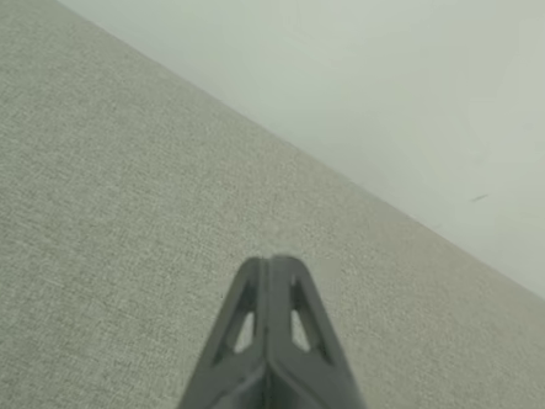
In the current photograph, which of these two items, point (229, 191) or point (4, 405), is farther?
point (229, 191)

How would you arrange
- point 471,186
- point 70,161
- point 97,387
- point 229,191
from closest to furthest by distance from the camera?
point 97,387 < point 70,161 < point 229,191 < point 471,186

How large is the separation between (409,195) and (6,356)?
20.73 inches

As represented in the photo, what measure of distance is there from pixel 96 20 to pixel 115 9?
2.2 centimetres

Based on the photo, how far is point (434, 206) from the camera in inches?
26.43

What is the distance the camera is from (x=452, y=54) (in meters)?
0.578

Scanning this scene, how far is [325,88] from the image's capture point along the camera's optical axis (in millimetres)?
603

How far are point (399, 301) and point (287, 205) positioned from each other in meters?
0.089

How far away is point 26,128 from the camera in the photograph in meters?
0.286

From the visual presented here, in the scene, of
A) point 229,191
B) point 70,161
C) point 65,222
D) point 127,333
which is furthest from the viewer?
point 229,191

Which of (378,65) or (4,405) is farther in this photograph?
(378,65)

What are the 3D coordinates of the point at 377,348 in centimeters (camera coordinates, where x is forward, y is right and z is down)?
(31.3, 5.4, 7.5)

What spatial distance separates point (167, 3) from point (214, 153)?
0.256 metres

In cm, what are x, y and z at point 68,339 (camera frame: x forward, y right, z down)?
(21.7, -7.5, 4.9)

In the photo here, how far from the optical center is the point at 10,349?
203 millimetres

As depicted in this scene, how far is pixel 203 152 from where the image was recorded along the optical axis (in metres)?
0.365

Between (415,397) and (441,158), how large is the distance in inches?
14.95

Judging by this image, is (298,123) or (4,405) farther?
(298,123)

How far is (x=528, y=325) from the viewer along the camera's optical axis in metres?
0.465

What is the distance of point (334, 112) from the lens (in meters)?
0.617

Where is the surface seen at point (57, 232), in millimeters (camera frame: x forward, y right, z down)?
(250, -91, 12)

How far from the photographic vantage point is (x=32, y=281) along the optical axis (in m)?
0.226

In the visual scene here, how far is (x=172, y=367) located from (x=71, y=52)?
0.226 m
